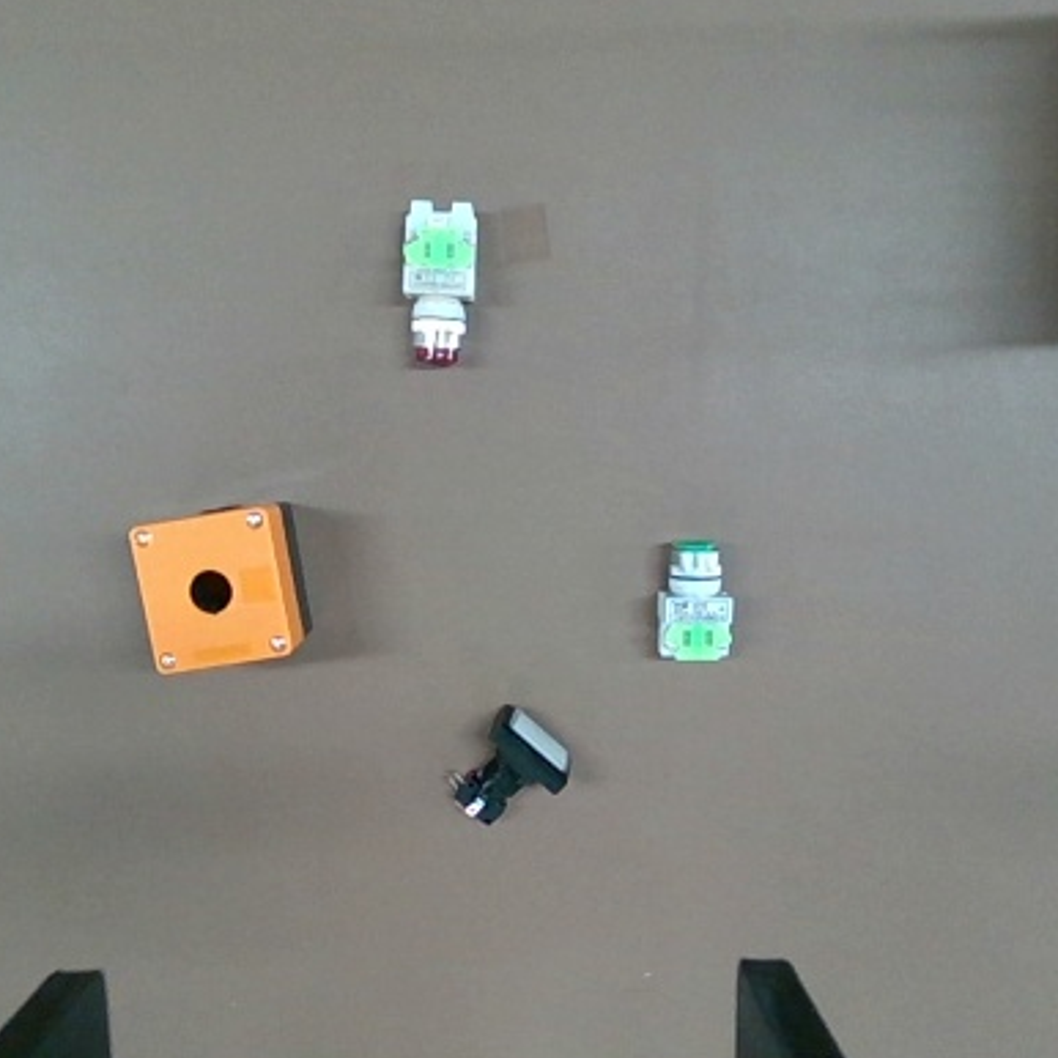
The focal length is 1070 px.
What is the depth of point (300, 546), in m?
0.596
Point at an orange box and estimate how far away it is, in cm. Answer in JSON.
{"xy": [223, 582], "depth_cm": 54.0}
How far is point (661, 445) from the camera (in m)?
0.587
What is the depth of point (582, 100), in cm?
56.2
